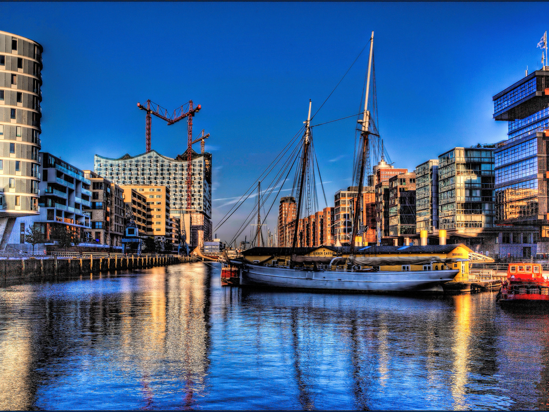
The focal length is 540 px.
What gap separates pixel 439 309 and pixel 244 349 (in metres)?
28.3

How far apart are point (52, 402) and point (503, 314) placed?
40.9 meters

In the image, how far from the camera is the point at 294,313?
160 feet

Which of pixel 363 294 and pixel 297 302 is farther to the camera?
pixel 363 294

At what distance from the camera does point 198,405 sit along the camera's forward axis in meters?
21.0

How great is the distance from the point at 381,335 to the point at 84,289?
50.1 meters

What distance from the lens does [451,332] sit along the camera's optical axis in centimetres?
3822

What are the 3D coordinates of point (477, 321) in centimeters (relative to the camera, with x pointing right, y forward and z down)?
(1682, 4446, 955)

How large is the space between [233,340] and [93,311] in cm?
1968

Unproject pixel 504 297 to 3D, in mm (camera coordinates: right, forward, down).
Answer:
(24935, 58126, 9925)

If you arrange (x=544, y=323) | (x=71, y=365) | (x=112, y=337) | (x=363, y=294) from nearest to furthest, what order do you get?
(x=71, y=365)
(x=112, y=337)
(x=544, y=323)
(x=363, y=294)

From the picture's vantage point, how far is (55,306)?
5209 cm

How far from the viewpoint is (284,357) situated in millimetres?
29572

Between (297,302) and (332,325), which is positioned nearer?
(332,325)

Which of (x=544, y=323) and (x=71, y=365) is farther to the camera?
(x=544, y=323)

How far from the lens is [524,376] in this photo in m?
25.3

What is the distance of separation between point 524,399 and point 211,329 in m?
22.8

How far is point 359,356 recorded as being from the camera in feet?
97.5

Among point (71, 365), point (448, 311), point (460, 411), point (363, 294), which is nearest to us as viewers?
point (460, 411)

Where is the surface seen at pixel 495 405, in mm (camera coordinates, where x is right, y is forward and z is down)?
(8731, 21162, 7891)

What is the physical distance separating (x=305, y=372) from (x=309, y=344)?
702 cm

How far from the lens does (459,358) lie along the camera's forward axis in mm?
29444

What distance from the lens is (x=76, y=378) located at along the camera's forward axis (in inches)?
973
